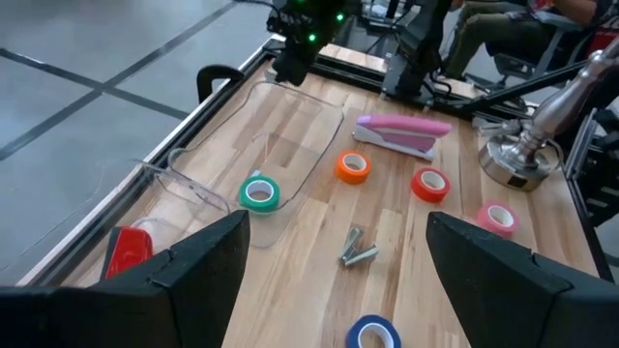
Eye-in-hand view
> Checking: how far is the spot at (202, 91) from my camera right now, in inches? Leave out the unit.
27.4
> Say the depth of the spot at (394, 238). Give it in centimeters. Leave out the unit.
49.3
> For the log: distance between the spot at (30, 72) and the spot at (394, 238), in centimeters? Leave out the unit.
258.1
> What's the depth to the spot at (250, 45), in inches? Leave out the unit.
103.2
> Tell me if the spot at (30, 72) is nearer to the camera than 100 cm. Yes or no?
No.
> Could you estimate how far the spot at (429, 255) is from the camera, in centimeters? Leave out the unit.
48.1
